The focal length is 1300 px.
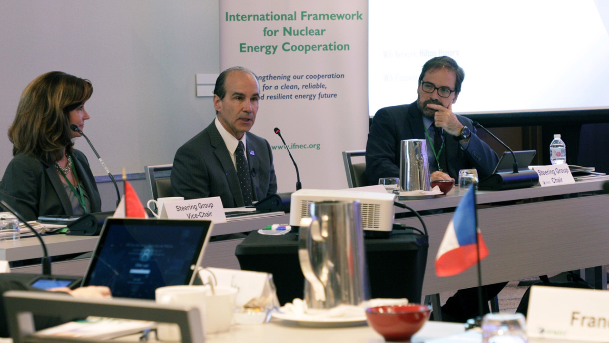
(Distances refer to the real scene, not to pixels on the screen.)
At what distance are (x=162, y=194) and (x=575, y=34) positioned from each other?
4.83 meters

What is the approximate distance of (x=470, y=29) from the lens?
9.48 metres

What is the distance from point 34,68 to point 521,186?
3360mm

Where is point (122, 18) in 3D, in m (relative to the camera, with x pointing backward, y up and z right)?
(-8.65, 1.02, -1.21)

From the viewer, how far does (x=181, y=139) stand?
9.23m

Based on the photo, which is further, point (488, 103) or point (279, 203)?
point (488, 103)

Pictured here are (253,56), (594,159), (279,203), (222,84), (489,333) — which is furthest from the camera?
(594,159)

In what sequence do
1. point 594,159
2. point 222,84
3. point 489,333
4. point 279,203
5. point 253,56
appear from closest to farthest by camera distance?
1. point 489,333
2. point 279,203
3. point 222,84
4. point 253,56
5. point 594,159

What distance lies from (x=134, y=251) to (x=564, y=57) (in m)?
7.89

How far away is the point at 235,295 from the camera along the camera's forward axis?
220 centimetres

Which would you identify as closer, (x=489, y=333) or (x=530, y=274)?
(x=489, y=333)

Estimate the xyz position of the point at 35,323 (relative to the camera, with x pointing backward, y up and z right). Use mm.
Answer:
(-1904, -223, -395)

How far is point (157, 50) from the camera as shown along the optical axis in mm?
8937

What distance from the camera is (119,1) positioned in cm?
862

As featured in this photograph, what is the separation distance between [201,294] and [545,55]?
800cm

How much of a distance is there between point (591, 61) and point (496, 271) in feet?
14.9

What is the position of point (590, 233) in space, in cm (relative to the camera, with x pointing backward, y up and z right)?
(-623, -30, 137)

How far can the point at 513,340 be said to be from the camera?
1771mm

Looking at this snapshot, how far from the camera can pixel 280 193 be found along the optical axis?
5324mm

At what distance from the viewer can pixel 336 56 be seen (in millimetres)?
8656

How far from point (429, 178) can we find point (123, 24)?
3537 mm

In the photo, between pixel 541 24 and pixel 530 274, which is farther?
pixel 541 24

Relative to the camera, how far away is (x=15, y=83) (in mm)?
7836
